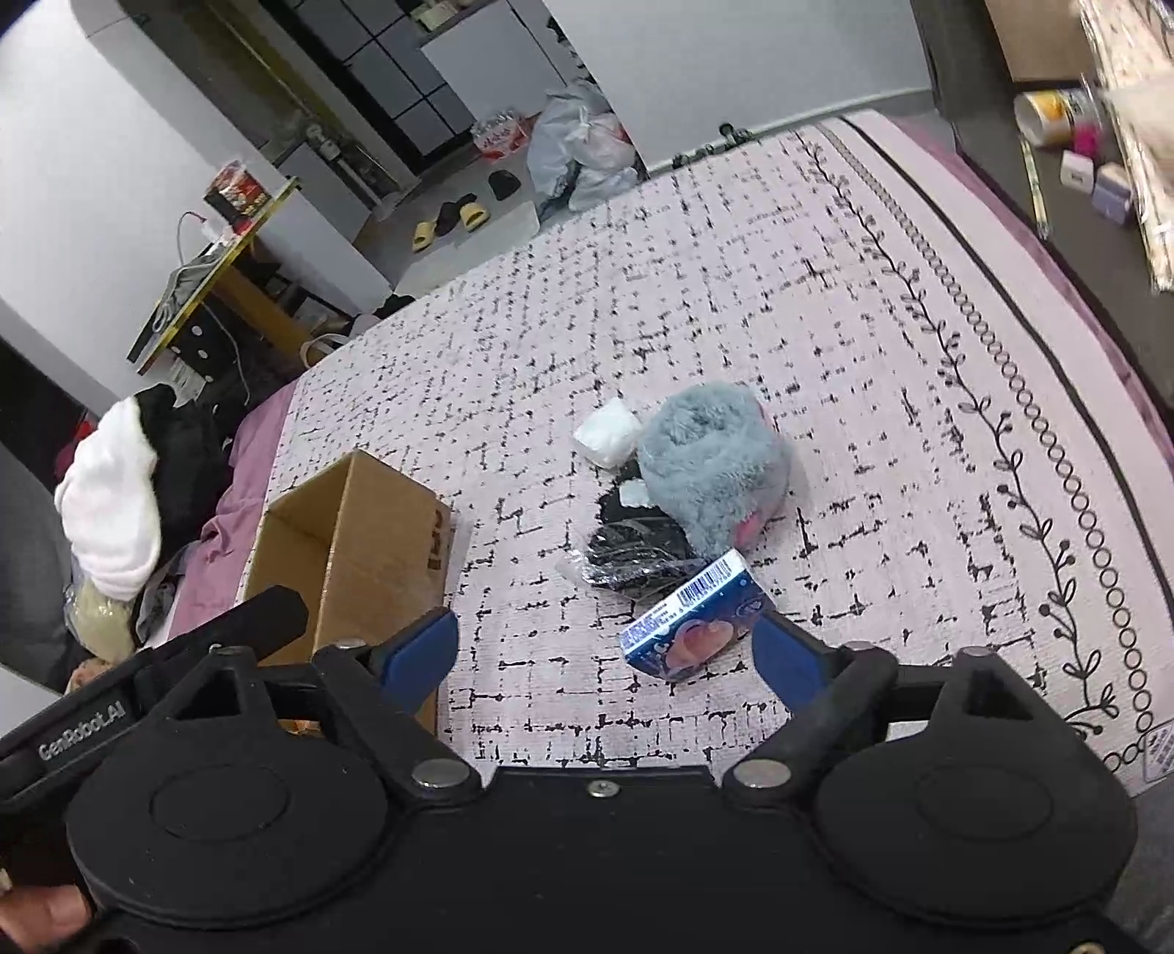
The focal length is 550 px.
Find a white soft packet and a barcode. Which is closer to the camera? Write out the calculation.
White soft packet: at (607, 433), depth ≈ 36.0 cm
Barcode: at (706, 583), depth ≈ 24.3 cm
Depths: 24.3 < 36.0
Closer to the camera: barcode
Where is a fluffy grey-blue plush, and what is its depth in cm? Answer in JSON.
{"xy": [709, 461], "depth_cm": 26.7}
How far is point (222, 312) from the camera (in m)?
1.213
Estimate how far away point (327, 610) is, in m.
0.279
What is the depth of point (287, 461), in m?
0.665
